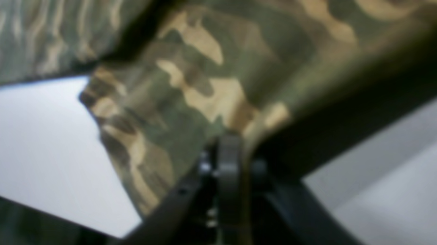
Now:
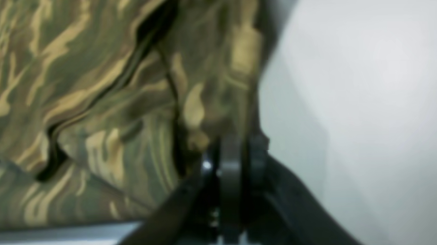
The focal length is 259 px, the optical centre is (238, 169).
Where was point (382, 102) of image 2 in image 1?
out of view
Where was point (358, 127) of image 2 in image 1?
out of view
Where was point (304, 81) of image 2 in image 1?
out of view
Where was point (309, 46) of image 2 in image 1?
out of view
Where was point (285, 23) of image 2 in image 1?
out of view
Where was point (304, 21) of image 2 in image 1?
out of view
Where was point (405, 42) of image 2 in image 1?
out of view
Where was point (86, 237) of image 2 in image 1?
out of view
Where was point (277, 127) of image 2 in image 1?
out of view
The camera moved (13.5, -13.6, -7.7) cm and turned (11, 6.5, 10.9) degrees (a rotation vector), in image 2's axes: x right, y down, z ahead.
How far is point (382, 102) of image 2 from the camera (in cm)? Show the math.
Match in image 1: out of view, so can't triangulate
Depth ≈ 13.1 cm
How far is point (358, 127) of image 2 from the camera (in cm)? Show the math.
Match in image 1: out of view, so can't triangulate
Depth ≈ 13.3 cm
